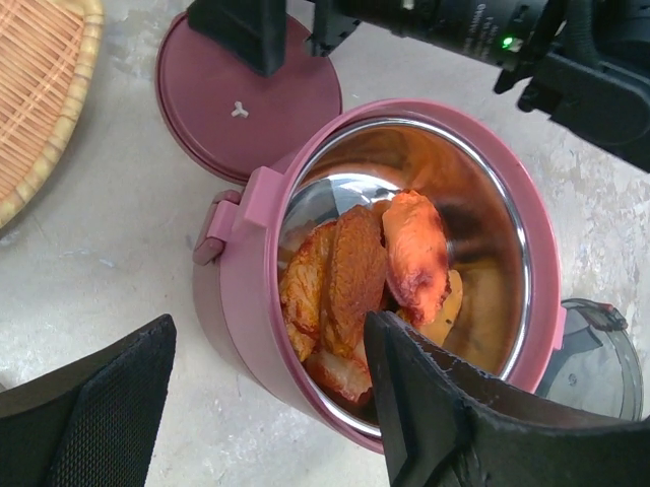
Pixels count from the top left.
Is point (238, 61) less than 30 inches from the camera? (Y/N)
Y
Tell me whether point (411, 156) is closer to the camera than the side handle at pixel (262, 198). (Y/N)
N
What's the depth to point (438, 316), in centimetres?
22.9
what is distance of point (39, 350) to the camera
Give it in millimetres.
246
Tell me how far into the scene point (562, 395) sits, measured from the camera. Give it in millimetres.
403
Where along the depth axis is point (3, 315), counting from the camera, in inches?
9.4
